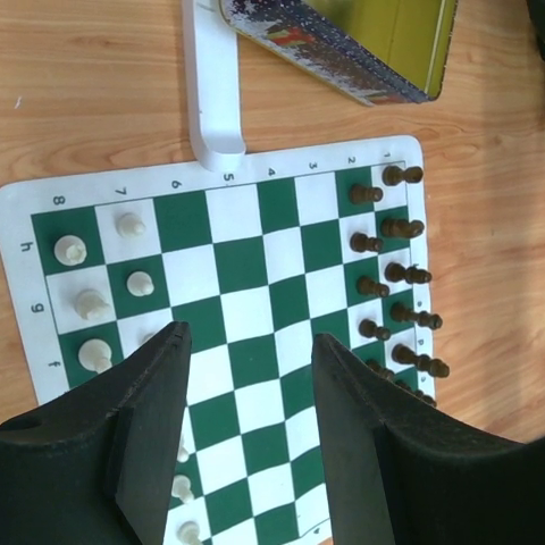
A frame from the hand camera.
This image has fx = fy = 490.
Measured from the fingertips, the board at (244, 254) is twenty-one centimetres away.
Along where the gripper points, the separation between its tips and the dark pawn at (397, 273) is nineteen centimetres.
